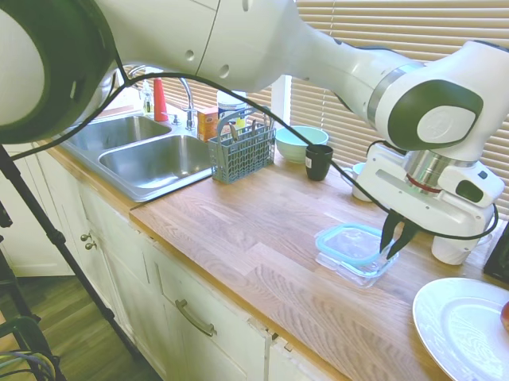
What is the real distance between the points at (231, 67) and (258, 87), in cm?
4.1
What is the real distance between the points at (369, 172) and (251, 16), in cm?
35.5
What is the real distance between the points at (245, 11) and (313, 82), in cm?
20.0
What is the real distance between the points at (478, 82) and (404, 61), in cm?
8.1
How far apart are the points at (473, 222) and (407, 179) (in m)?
0.10
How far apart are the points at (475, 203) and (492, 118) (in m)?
0.11
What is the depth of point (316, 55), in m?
0.39
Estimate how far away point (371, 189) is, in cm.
52.2
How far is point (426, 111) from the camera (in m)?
0.33
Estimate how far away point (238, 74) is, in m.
0.27
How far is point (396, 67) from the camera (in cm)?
36.1
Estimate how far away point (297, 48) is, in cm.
35.5
